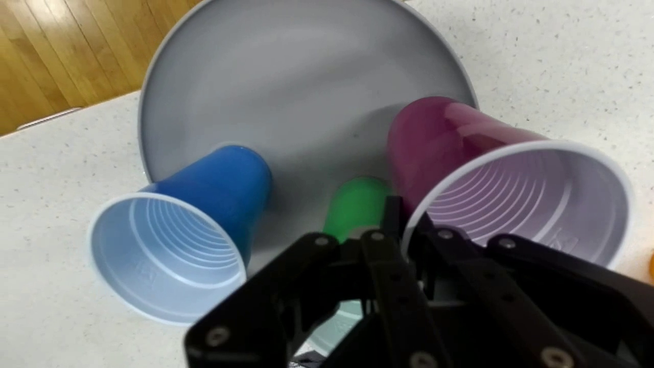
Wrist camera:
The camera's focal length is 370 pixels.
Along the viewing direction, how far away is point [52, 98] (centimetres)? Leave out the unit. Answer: 122.1
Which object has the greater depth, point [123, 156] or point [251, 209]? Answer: point [123, 156]
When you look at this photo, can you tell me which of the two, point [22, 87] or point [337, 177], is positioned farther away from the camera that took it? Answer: point [22, 87]
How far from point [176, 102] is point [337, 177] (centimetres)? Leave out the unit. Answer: 13.9
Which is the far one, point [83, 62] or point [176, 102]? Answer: point [83, 62]
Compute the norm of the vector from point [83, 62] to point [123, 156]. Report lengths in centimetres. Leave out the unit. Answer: 108.8
